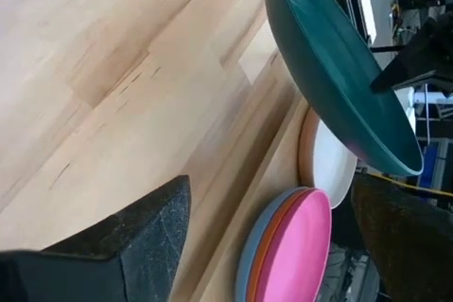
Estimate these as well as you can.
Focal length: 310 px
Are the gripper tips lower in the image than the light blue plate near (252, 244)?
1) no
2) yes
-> 1)
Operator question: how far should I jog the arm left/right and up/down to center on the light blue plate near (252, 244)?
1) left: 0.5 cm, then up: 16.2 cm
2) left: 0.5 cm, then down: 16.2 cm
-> 2)
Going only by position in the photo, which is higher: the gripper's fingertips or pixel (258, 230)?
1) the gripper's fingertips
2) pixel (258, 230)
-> 1)
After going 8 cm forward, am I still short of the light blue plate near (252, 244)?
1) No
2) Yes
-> 2)
